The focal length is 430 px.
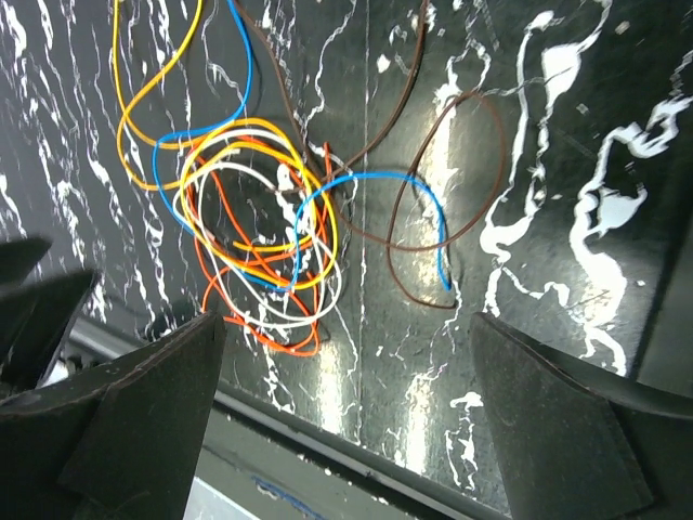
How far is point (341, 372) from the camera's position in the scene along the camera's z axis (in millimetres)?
296

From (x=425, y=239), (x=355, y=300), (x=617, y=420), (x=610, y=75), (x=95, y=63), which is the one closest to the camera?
(x=617, y=420)

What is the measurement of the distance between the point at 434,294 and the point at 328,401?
5.24 inches

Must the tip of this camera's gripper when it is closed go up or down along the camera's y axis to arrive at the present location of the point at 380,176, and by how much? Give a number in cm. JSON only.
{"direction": "up", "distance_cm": 6.7}

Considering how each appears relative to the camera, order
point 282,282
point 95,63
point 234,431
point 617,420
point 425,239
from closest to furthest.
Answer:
point 617,420 → point 425,239 → point 282,282 → point 95,63 → point 234,431

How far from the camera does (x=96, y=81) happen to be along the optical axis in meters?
0.330

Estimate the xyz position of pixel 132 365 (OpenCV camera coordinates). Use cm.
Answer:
(-4.9, 2.3, 9.4)

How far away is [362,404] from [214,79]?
236 millimetres

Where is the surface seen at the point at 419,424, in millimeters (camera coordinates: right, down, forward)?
(45, 104, 275)

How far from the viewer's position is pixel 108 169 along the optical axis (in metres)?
0.363

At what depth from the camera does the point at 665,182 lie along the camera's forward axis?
0.533 feet

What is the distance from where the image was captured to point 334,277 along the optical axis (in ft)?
0.885

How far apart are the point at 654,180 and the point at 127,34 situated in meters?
0.329

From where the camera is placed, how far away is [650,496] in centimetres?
6.3

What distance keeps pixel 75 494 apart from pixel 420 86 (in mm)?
195

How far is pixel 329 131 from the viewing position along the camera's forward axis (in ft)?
0.767

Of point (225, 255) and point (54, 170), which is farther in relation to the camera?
point (54, 170)

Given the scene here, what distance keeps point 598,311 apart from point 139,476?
190 mm

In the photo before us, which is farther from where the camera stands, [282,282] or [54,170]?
[54,170]

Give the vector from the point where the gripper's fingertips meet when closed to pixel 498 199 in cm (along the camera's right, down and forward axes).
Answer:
(7.1, -5.0, 4.9)

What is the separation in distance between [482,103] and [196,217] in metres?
0.221

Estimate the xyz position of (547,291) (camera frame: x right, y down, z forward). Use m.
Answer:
(0.094, 0.013, 0.201)

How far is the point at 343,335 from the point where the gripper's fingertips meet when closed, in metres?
0.136

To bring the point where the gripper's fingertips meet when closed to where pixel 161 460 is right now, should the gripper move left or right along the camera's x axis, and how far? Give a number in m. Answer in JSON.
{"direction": "left", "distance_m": 0.043}

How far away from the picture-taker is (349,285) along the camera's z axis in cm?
26.5

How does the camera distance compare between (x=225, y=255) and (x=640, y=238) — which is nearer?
(x=640, y=238)

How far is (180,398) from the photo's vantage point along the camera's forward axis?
0.109 meters
